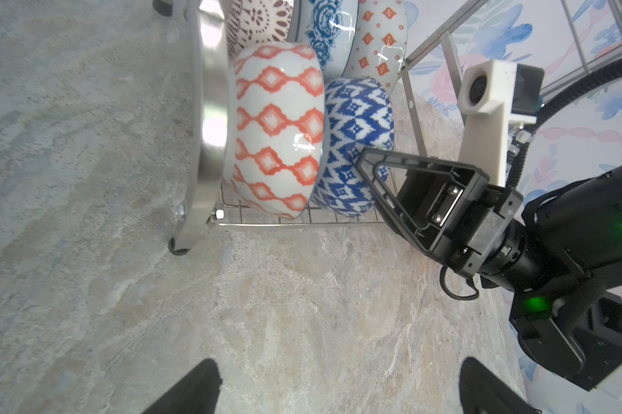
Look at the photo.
How big is the gap between the gripper tips and the red-orange lattice bowl located at (x=274, y=127)? 114 mm
With depth held fixed, what translation aligns the gripper with the blue-and-white bowl located at (x=352, y=115)? Right: 8 mm and up: 74 mm
The dish rack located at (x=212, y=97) left of the gripper? Answer yes or no. Yes
Distance of the blue-and-white bowl located at (x=352, y=115) from the lens? 176 mm
Distance the end effector must still advance to come level with the dish rack? 54 mm
